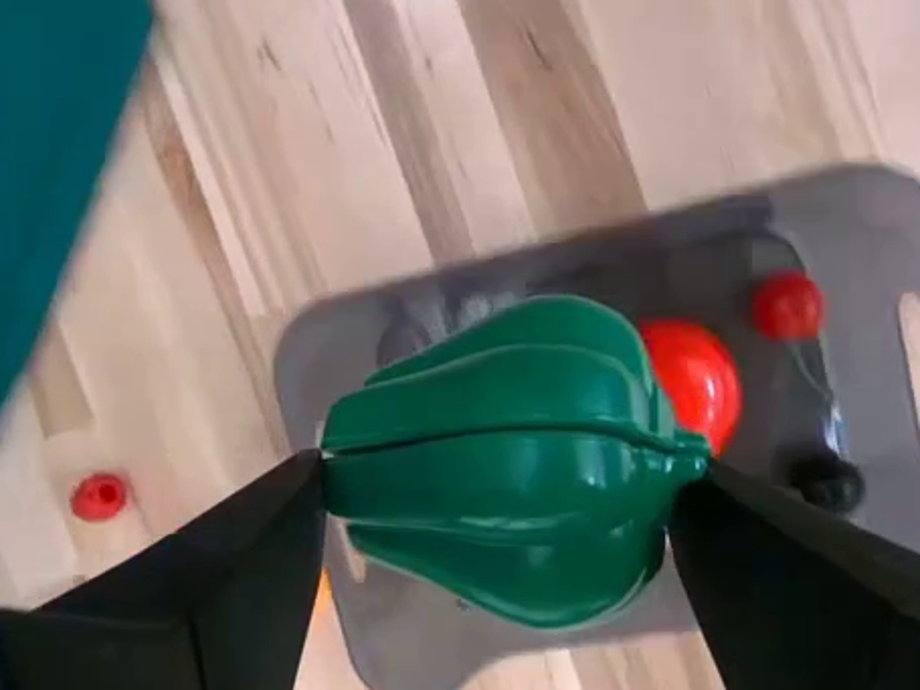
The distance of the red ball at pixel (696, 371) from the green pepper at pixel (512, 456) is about 0.15 metres.
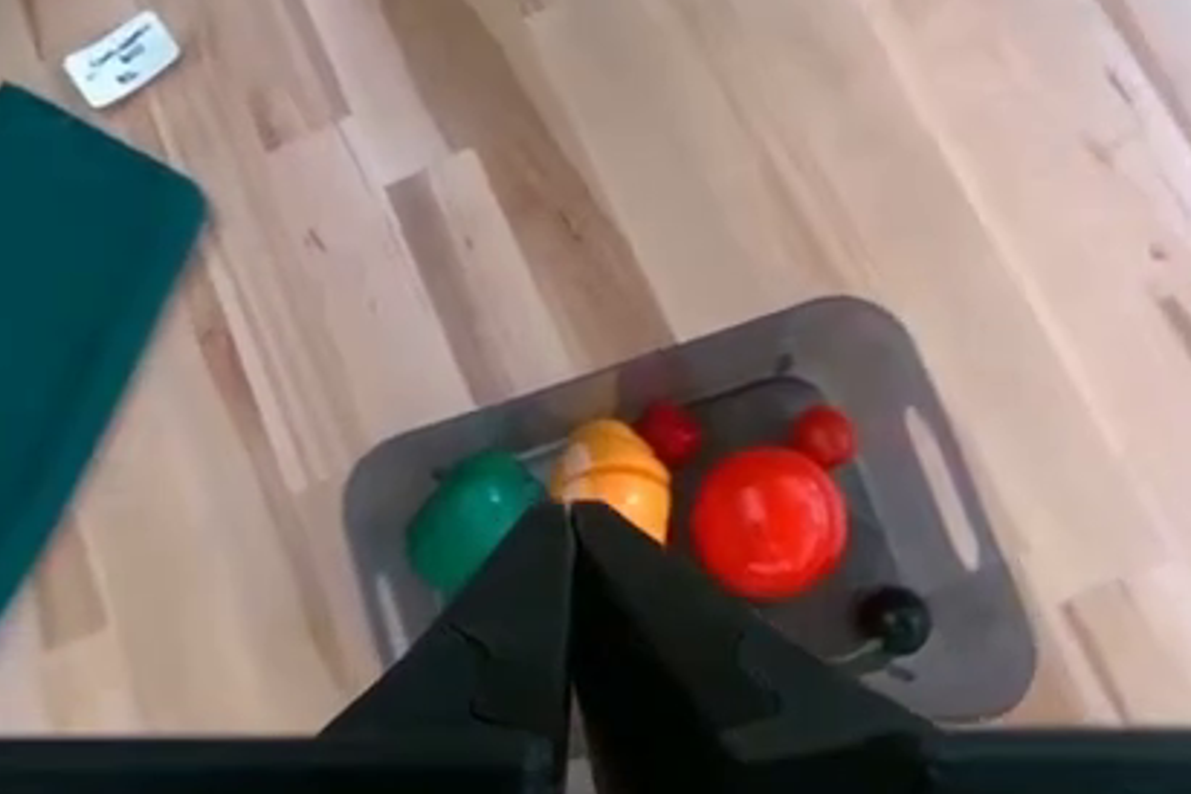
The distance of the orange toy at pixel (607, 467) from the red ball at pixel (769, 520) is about 0.06 metres.
